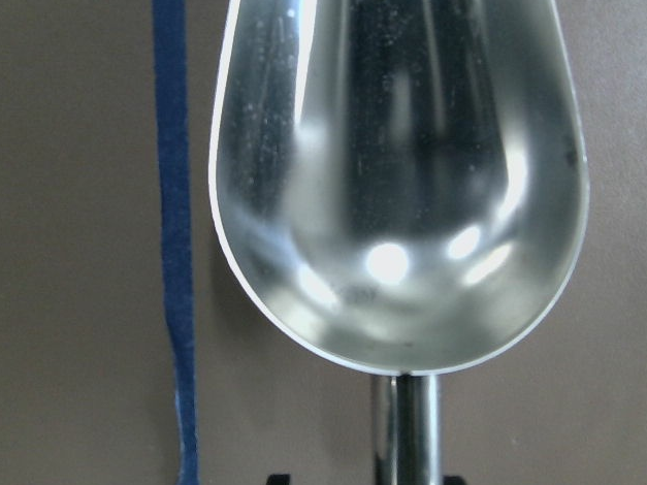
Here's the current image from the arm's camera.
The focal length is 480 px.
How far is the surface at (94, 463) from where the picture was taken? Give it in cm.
roughly 16.9 cm
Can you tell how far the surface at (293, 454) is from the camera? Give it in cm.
roughly 17.5 cm
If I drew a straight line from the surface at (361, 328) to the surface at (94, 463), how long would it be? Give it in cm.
roughly 11.6 cm
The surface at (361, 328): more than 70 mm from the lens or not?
yes
